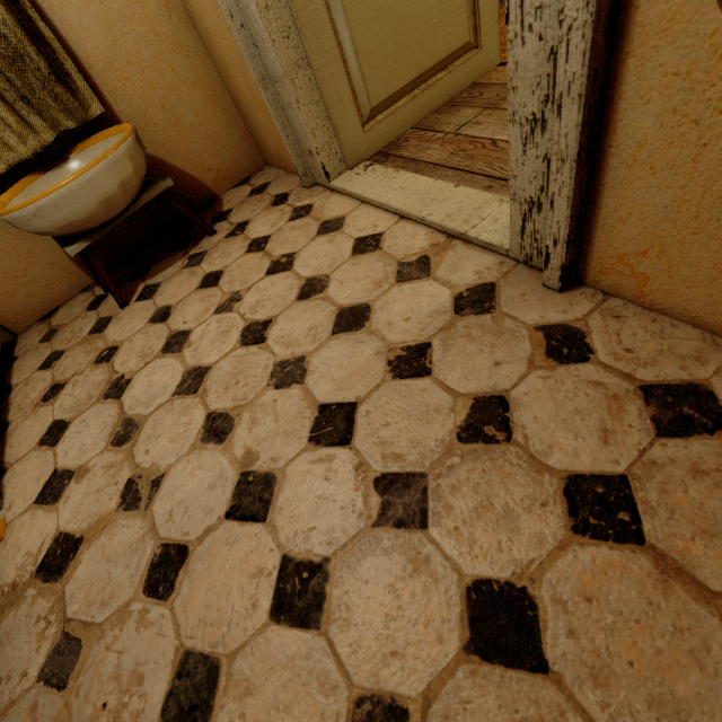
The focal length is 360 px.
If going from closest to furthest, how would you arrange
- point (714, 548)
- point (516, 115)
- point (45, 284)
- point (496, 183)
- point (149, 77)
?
point (714, 548) → point (516, 115) → point (496, 183) → point (149, 77) → point (45, 284)

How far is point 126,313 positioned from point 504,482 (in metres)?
1.86

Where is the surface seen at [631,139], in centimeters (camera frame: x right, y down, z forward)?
(51, -42, 69)

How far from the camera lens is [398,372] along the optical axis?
40.6 inches

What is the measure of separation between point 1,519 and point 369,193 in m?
1.84

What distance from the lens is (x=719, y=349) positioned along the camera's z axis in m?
0.79

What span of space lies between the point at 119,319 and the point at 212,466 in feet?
3.84

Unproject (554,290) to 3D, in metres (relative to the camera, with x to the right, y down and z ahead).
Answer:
(0.55, -0.20, 1.02)

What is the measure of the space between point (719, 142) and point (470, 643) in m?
0.94

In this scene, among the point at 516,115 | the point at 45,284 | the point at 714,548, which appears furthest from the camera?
the point at 45,284

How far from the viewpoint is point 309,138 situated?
1676 millimetres

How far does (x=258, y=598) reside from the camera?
0.79m

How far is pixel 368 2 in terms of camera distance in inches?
59.2

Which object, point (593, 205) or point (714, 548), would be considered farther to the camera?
point (593, 205)

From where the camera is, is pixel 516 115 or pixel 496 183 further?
pixel 496 183

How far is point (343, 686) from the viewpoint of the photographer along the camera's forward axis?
2.15 feet

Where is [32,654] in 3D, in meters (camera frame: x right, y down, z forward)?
(-0.81, 0.73, 0.89)

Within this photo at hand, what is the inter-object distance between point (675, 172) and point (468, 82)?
5.77 ft

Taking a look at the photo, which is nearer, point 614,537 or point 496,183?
point 614,537

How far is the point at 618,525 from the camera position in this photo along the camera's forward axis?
66 centimetres

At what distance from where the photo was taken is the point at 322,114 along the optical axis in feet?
5.42

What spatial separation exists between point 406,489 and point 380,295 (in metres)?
0.67

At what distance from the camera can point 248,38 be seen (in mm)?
1478
